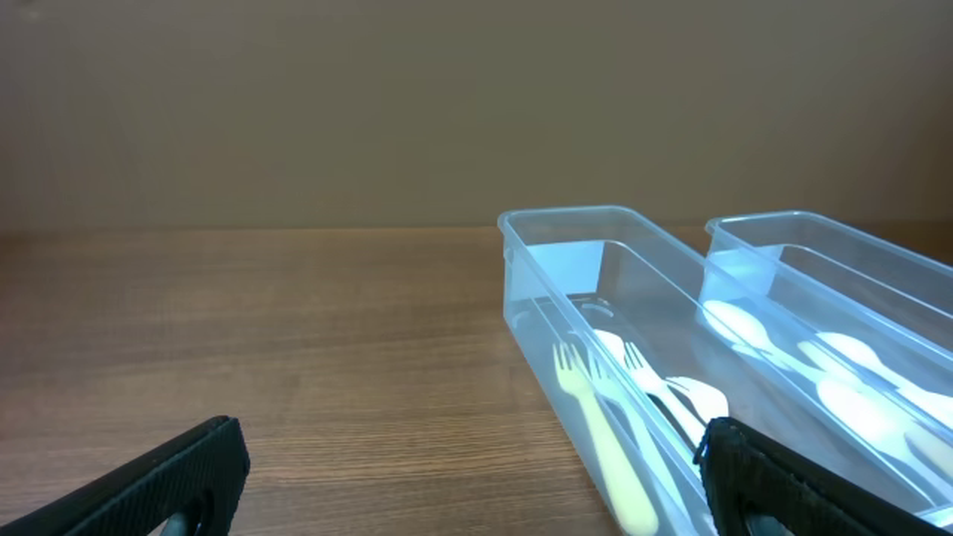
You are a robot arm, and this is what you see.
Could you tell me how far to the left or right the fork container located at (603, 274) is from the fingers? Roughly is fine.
Right by 5 inches.
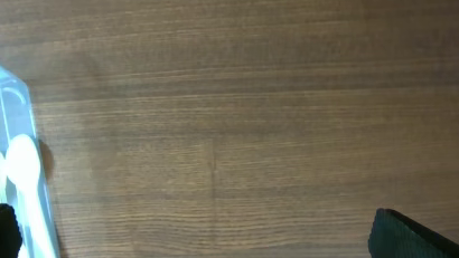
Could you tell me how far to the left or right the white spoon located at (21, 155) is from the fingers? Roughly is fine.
Left by 6 inches.
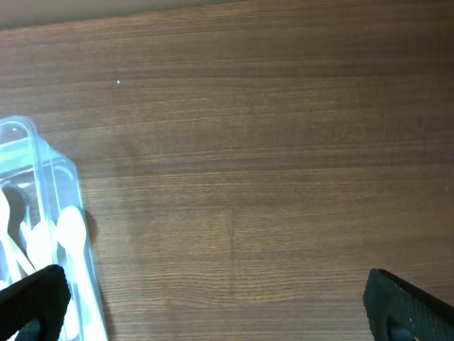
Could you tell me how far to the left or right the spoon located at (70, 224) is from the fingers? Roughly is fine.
Left by 6 inches.
